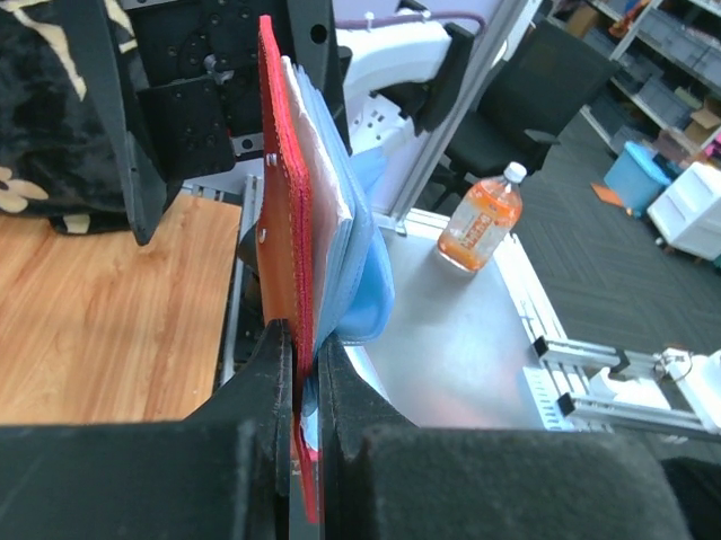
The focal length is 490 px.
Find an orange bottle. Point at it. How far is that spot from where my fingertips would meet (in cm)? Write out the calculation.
Where the fingertips would meet: pixel (309, 336), depth ≈ 14.9 cm
Orange bottle: pixel (488, 213), depth ≈ 81.5 cm
Ahead = object depth − fingertip depth = 81.5 − 14.9 = 66.6 cm
Right of the fingertips ≈ 29.5 cm
Down from the fingertips ≈ -12.2 cm
Total distance = √(ahead² + right² + down²) = √(66.6² + 29.5² + (-12.2)²) = 73.9 cm
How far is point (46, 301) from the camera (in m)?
0.589
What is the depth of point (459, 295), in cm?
84.9
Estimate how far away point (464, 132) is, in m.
2.405
